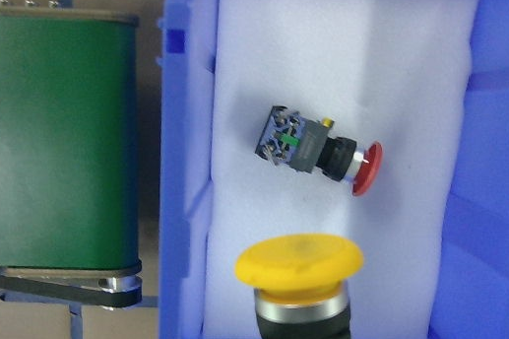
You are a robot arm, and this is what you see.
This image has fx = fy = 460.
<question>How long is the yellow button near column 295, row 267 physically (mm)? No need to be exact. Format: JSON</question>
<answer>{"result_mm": 41}</answer>
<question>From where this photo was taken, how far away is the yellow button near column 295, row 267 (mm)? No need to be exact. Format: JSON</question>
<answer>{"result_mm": 142}</answer>
